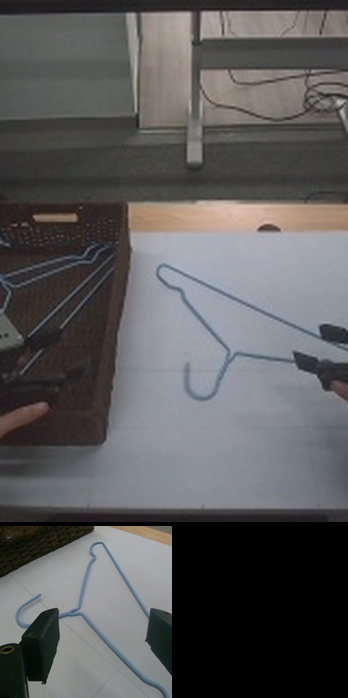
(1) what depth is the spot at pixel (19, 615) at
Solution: Approximately 256 mm.
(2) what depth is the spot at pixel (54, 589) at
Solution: Approximately 288 mm.
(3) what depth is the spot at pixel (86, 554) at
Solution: Approximately 354 mm.
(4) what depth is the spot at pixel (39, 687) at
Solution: Approximately 184 mm.
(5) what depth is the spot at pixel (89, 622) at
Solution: Approximately 234 mm.
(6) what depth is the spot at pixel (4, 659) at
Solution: Approximately 61 mm.
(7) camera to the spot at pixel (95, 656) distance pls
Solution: Approximately 201 mm.
